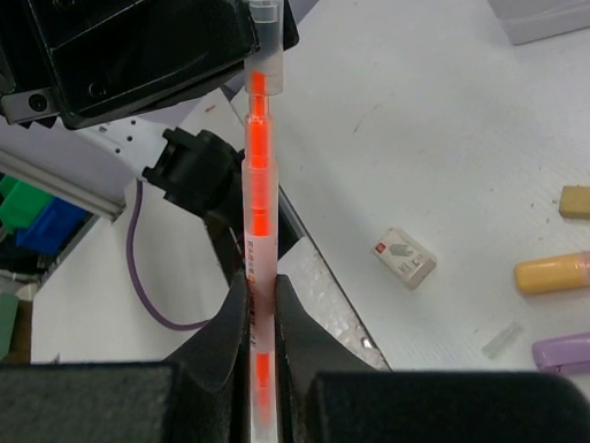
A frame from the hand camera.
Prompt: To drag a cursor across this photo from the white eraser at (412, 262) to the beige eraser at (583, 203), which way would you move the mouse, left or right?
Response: right

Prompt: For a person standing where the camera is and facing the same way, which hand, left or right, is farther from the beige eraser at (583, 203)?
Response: left

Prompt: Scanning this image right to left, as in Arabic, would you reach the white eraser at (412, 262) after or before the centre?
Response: before

